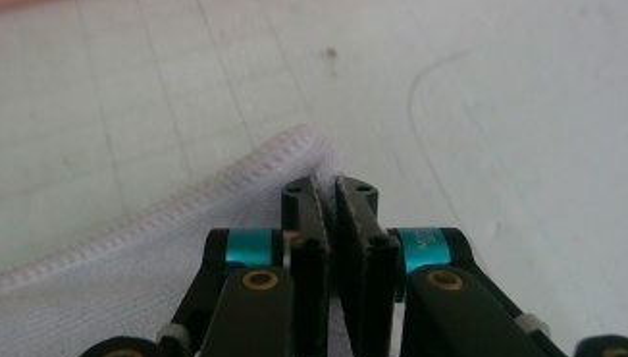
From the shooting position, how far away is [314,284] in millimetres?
79

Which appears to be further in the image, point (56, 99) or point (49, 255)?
point (56, 99)

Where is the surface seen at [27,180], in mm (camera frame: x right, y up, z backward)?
(-97, -1, -134)

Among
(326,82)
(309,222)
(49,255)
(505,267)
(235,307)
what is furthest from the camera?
(326,82)

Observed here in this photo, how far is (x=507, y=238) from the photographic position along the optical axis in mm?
142

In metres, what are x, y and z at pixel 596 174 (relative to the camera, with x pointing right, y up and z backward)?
(0.099, 0.001, -0.155)

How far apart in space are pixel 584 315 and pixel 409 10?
12.9cm

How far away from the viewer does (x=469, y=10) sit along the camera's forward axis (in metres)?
0.183

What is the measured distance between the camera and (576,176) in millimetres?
154

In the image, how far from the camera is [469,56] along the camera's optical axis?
0.172m

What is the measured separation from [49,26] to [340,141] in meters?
0.124

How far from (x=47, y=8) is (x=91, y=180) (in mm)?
82

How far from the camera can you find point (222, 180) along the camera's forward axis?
0.415 feet

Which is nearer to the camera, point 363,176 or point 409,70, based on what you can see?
point 363,176

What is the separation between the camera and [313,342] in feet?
0.263

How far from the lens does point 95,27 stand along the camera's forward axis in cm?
16.2

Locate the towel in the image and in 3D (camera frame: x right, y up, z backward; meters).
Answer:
[68, 315], at (-0.061, -0.034, -0.098)

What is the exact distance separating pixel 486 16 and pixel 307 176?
4.45 inches
